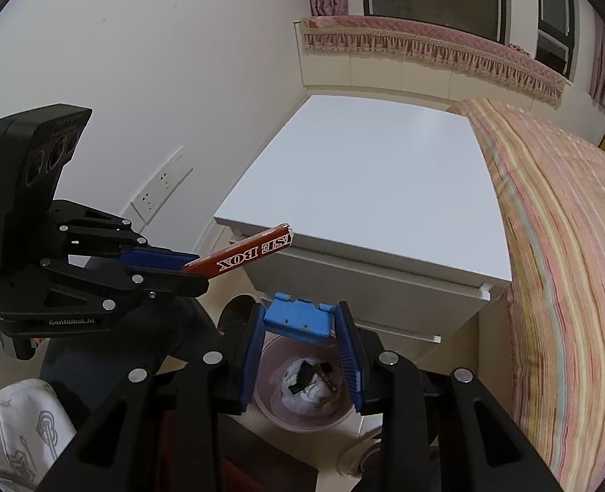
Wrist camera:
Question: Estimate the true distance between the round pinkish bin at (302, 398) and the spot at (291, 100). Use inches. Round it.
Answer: Looks like 62 inches.

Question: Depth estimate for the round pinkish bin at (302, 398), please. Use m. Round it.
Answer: Roughly 0.55 metres from the viewpoint.

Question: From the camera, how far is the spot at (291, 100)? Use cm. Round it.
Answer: It's roughly 142 centimetres from the lens.

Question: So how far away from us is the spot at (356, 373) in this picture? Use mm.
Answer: About 74 millimetres.

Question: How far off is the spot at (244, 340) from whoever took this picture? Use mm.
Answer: The spot at (244, 340) sits about 89 millimetres away.

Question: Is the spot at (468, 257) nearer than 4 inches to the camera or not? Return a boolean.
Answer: False

